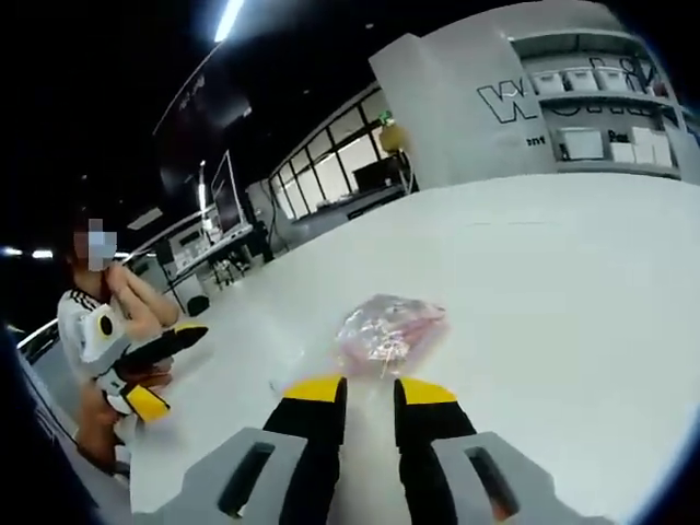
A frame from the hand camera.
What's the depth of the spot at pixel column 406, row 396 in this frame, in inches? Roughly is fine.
3 inches

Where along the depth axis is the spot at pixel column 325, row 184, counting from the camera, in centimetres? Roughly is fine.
485 centimetres

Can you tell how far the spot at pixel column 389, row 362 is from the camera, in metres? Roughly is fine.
0.15 metres

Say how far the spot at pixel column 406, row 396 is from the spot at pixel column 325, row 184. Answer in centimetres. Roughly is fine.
525 centimetres

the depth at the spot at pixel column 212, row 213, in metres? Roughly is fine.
4.90 metres

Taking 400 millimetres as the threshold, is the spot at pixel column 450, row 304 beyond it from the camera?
No

